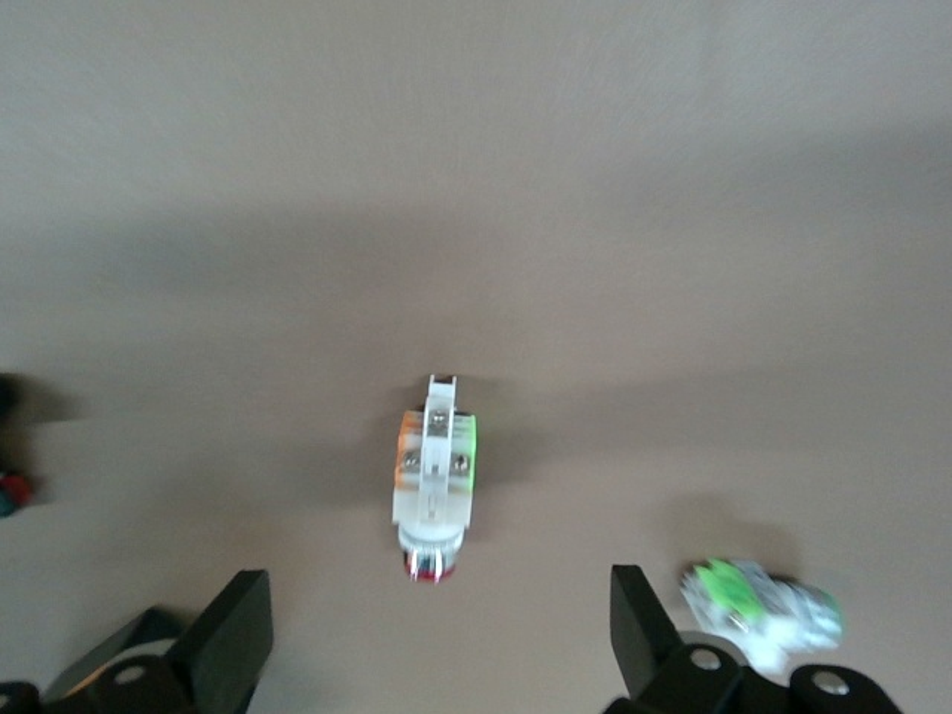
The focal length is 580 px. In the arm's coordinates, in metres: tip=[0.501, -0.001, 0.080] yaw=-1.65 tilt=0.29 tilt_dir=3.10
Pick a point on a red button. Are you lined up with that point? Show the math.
Red button: at (429, 576)
Where the gripper would land: (450, 475)
Error right in the image ≈ -0.011 m
Error up in the image ≈ -0.048 m
Image right, in the arm's axes = (cos(yaw), sin(yaw)) = (cos(-1.65), sin(-1.65)) = (-0.079, -0.997)
Image up, in the arm's axes = (-sin(yaw), cos(yaw)) = (0.997, -0.079)
Move = error right · image right + error up · image up = -0.011 · (-0.079, -0.997) + (-0.048) · (0.997, -0.079) = (-0.047, 0.015) m
New position = tip + move = (0.501, -0.001) + (-0.047, 0.015) = (0.454, 0.014) m
Distance to move = √((-0.047)² + 0.015²) = 0.049 m
Lined up (within 0.02 m)? 0.049 ≥ 0.02, so no
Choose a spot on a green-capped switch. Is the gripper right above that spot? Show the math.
Green-capped switch: at (756, 609)
Where the gripper would land: (450, 475)
Error right in the image ≈ 0.129 m
Error up in the image ≈ -0.075 m
Image right, in the arm's axes = (cos(yaw), sin(yaw)) = (cos(-1.65), sin(-1.65)) = (-0.079, -0.997)
Image up, in the arm's axes = (-sin(yaw), cos(yaw)) = (0.997, -0.079)
Move = error right · image right + error up · image up = 0.129 · (-0.079, -0.997) + (-0.075) · (0.997, -0.079) = (-0.085, -0.123) m
New position = tip + move = (0.501, -0.001) + (-0.085, -0.123) = (0.416, -0.124) m
Distance to move = √((-0.085)² + (-0.123)²) = 0.150 m
Lined up (within 0.02 m)? 0.150 ≥ 0.02, so no
